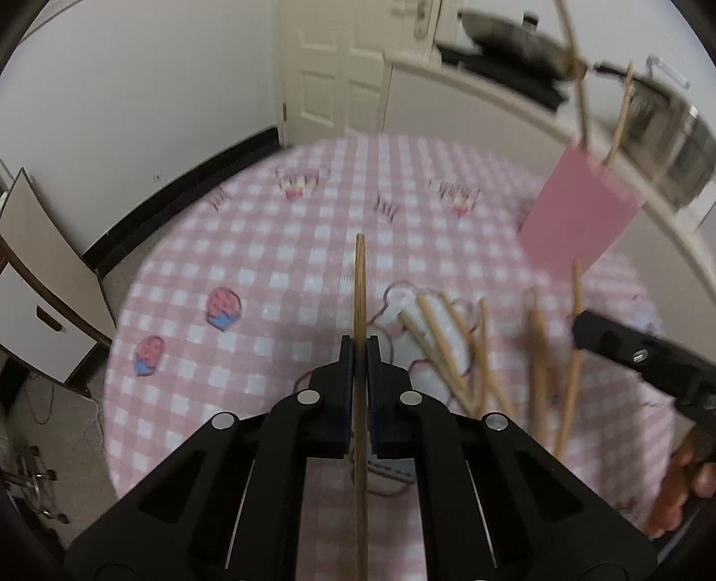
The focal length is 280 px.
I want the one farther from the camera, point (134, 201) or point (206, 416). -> Point (134, 201)
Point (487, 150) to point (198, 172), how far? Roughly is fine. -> Approximately 141 centimeters
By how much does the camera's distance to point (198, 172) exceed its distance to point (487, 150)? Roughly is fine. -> Approximately 81 centimeters
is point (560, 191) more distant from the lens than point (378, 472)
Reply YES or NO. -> YES
